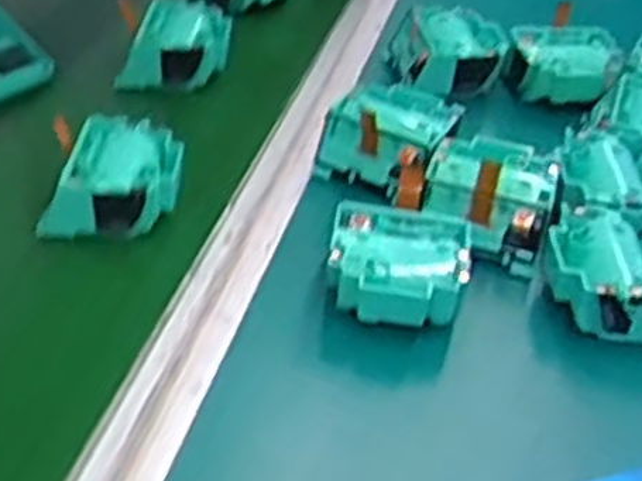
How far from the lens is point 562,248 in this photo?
54.3 cm

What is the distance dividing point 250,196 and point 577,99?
10.54 inches

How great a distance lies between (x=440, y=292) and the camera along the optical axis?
506 millimetres

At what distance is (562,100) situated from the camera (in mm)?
720

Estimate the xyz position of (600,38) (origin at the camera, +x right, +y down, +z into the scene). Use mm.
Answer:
(209, -151, 734)

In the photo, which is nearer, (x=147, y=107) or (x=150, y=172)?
(x=150, y=172)

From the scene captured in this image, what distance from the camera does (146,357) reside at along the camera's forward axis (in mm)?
508

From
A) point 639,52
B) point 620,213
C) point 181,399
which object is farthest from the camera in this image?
point 639,52

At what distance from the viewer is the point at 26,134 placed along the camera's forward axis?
28.87 inches

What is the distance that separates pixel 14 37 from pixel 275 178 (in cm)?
24.8

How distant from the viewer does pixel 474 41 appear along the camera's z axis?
717mm

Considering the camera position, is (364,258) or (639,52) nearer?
(364,258)

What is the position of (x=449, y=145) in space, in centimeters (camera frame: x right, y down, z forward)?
(7.9, -5.9, 60.7)

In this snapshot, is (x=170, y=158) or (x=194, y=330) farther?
(x=170, y=158)

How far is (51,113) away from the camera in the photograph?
2.374ft

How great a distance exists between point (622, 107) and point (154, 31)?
0.338 metres

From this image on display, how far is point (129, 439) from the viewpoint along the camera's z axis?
0.459 meters

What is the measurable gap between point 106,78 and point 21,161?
0.098 m

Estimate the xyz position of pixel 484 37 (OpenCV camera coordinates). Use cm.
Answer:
(12.3, -15.3, 73.4)

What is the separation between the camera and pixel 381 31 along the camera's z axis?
81.3 centimetres

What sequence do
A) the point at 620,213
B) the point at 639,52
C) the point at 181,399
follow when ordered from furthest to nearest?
the point at 639,52, the point at 620,213, the point at 181,399

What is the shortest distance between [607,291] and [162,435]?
23.6 centimetres

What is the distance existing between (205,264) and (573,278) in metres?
0.207
